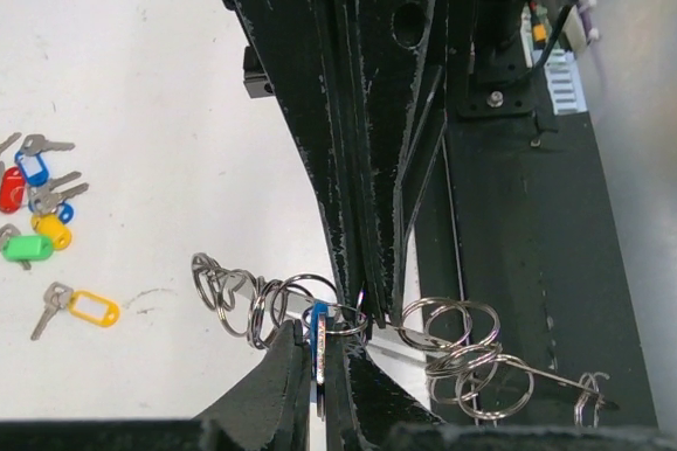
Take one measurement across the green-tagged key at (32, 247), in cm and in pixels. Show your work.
True span ≈ 4.6 cm
Endpoints: (2, 249), (53, 246)
Span in the image = √((53 - 2)² + (249 - 246)²) = 51 px
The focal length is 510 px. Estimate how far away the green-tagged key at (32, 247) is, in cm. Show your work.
Distance = focal length × true span / span in the image = 510 × 4.6 / 51 = 46.0 cm
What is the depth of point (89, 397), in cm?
41.5
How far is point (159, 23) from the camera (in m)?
0.525
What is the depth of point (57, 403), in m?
0.416
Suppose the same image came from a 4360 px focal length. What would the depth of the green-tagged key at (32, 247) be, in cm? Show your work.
Distance = focal length × true span / span in the image = 4360 × 4.6 / 51 = 393.3 cm
